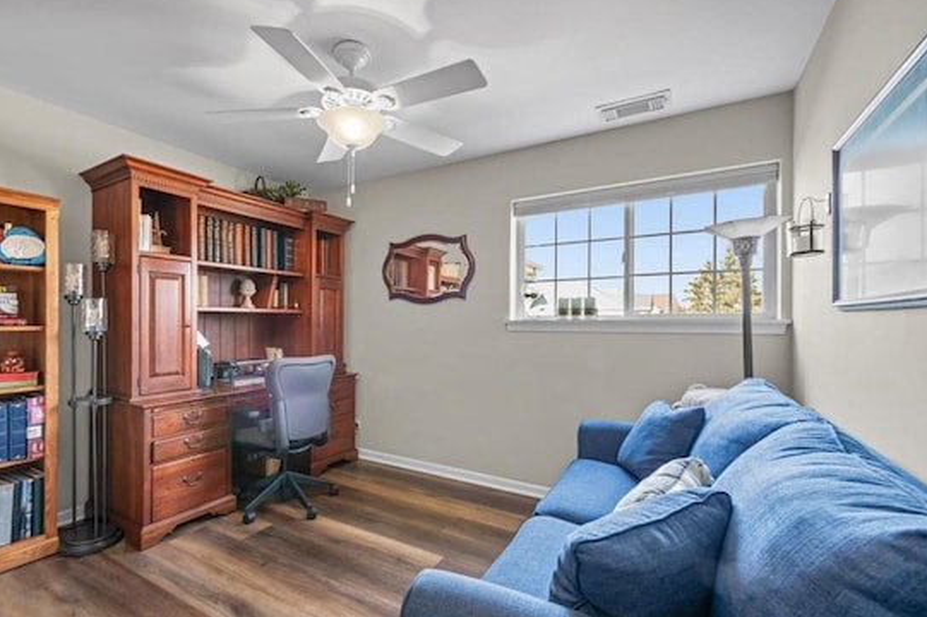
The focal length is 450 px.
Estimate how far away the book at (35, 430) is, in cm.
224.8
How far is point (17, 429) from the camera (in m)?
2.20
